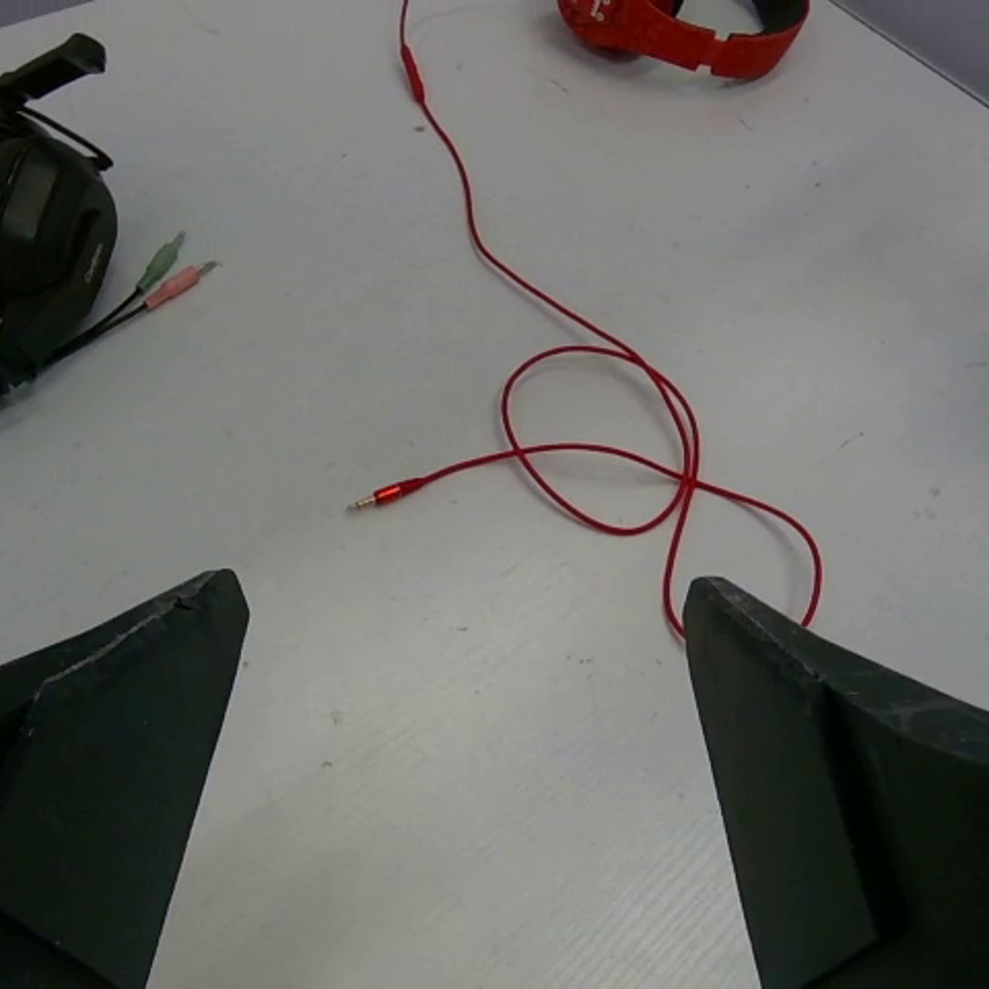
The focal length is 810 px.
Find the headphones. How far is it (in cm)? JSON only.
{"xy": [666, 31], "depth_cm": 53.6}
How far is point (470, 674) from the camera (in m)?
0.35
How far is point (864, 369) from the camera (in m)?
0.47
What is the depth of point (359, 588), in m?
0.37
